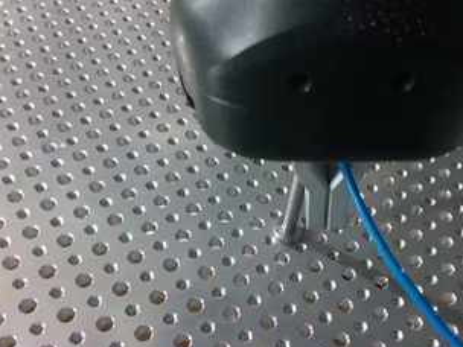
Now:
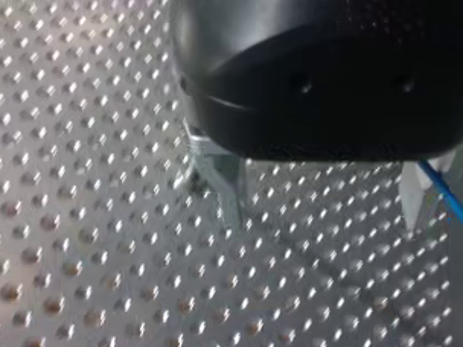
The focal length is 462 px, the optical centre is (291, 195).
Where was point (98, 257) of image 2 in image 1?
[206, 328]
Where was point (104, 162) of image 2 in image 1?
[202, 228]
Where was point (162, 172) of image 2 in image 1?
[258, 230]
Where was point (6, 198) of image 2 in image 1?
[117, 278]
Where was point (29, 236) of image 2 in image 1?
[141, 314]
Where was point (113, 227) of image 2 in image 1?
[217, 294]
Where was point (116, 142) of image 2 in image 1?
[211, 206]
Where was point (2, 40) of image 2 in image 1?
[100, 124]
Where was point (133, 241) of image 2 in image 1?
[238, 306]
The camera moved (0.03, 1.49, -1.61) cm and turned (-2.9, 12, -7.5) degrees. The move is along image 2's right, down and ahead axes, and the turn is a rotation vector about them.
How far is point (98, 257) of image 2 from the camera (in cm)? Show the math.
In image 1: (206, 328)
Lens distortion: small
With the camera's turn undone = (206, 328) rotated by (2.9, -12, 7.5) degrees = (86, 292)
Disparity in y = 292 - 257 = 35 px
Pixels from centre = 292 - 195 = 97 px
Depth = (focal length * move down - pixels from centre * move ahead) / disparity = (462 * 1.49 - 97 * (-1.61)) / 35 = (688.38 - (-156.17)) / 35 = 844.55 / 35 = 24.1 cm
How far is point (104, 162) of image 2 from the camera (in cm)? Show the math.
In image 1: (202, 228)
Lens distortion: small
With the camera's turn undone = (202, 228) rotated by (2.9, -12, 7.5) degrees = (94, 187)
Disparity in y = 187 - 162 = 25 px
Pixels from centre = 187 - 195 = -8 px
Depth = (focal length * move down - pixels from centre * move ahead) / disparity = (462 * 1.49 - (-8) * (-1.61)) / 25 = (688.38 - 12.88) / 25 = 675.5 / 25 = 27.0 cm
